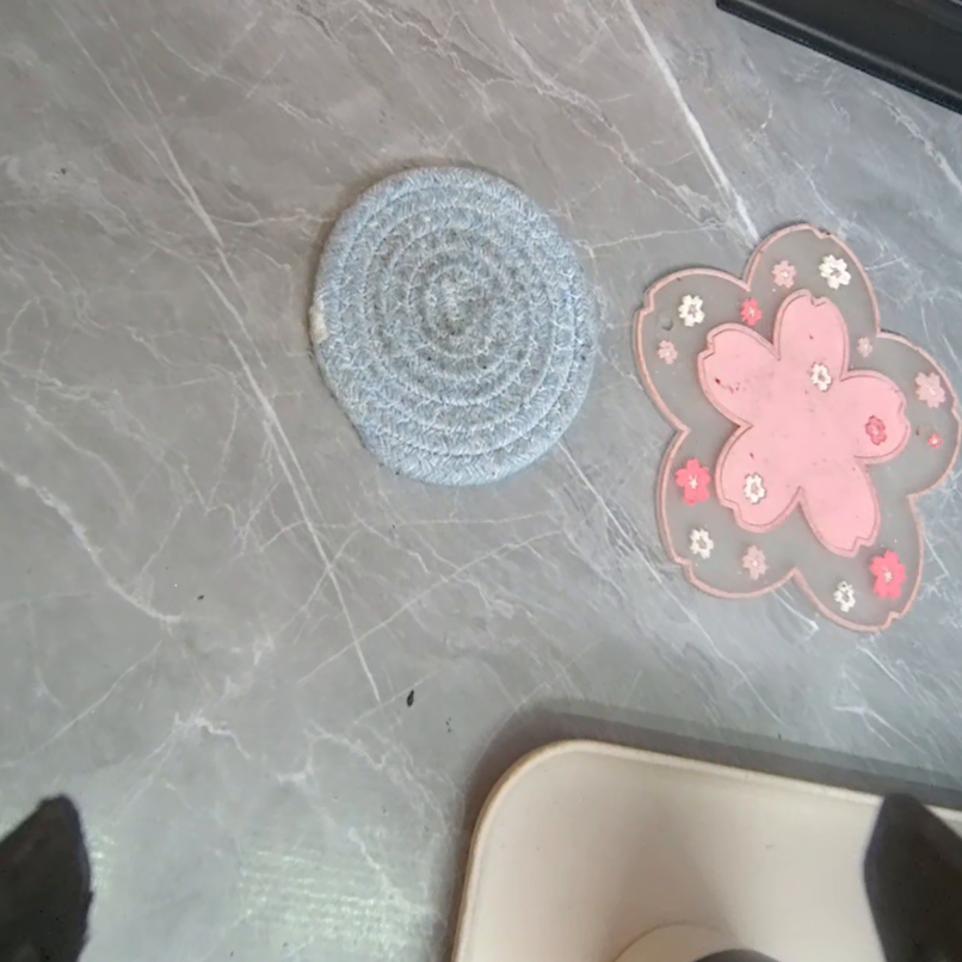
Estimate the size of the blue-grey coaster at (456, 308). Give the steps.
True span ≈ 10.7 cm
Opposite edges: (369, 188), (537, 457)
Apparent span = √((537 − 369)² + (457 − 188)²) = 317 px
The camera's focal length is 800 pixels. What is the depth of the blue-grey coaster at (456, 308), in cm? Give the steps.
Depth = focal length × true span / apparent span = 800 × 10.7 / 317 = 27.0 cm
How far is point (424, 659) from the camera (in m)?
0.263
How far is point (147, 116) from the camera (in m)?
0.272
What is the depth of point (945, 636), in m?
0.325
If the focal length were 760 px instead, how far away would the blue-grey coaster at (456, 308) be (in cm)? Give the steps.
Depth = focal length × true span / apparent span = 760 × 10.7 / 317 = 25.7 cm
